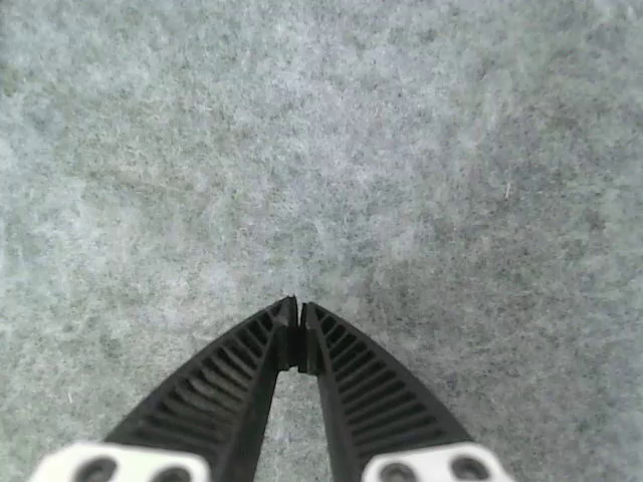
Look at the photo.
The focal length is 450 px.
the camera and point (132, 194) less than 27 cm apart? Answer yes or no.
Yes.
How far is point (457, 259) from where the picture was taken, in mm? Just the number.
138
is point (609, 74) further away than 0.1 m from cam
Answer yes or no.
Yes.
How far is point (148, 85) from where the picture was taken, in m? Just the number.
0.150
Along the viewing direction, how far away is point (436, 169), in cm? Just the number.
14.2
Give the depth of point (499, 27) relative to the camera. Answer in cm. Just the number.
14.6
